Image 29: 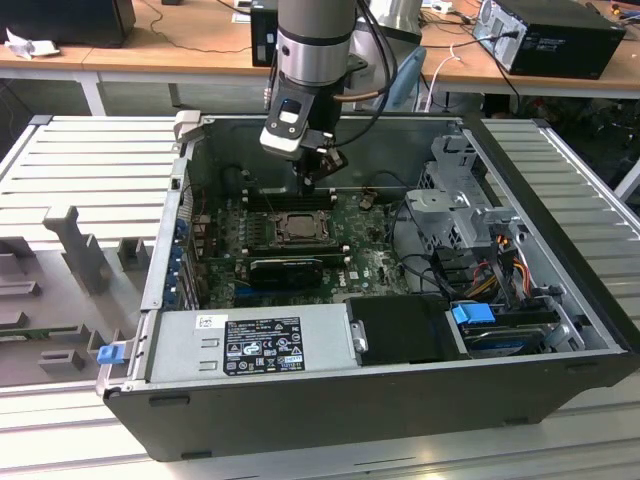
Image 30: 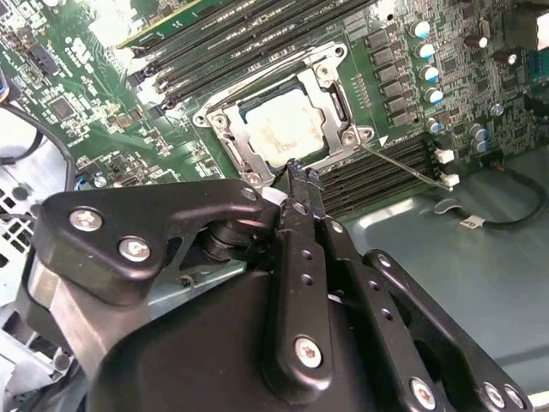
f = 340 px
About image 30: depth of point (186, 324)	63 mm.
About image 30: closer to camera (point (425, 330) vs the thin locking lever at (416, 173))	Point (425, 330).
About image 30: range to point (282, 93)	203 mm.
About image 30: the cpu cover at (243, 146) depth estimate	221 mm.
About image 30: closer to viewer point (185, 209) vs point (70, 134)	Point (185, 209).
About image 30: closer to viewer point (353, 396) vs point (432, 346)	Point (353, 396).
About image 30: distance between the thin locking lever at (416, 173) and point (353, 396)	202 mm.
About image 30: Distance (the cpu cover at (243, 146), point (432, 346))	161 mm.
